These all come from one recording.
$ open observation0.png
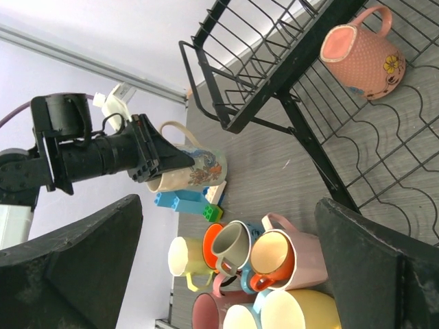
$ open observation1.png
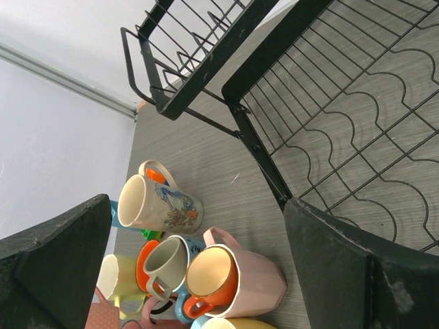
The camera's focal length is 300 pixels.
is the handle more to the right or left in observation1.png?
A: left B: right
A
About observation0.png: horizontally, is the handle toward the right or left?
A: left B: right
B
